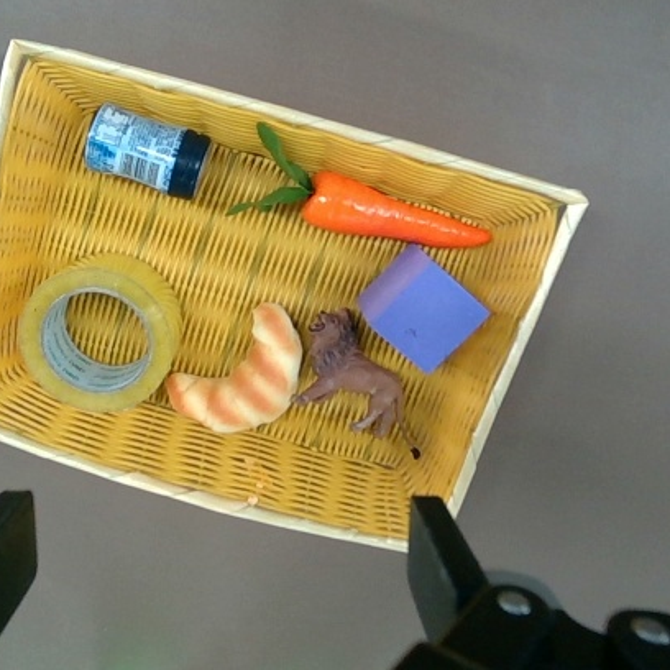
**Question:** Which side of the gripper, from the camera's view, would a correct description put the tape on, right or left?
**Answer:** left

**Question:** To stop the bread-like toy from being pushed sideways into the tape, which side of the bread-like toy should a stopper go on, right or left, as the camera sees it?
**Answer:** left

